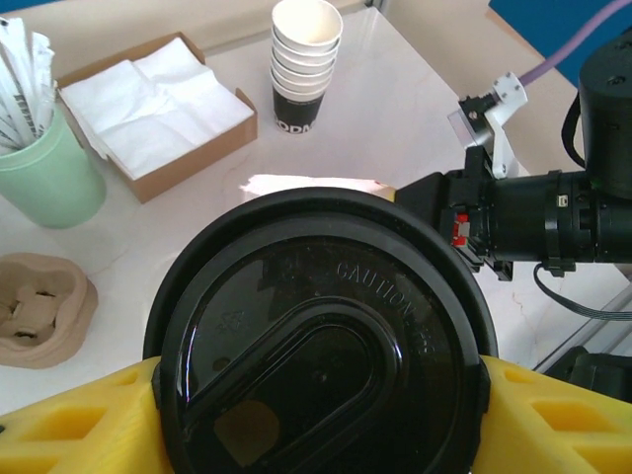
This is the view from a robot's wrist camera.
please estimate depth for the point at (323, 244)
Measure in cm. Approximately 9.3 cm
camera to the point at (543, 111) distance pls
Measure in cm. Approximately 65.7 cm
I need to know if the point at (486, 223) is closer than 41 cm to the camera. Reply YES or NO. YES
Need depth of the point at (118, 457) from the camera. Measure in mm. Approximately 64 mm
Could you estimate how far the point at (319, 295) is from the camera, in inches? Approximately 3.6 in
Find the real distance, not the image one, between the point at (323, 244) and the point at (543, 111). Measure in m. Approximately 0.717 m
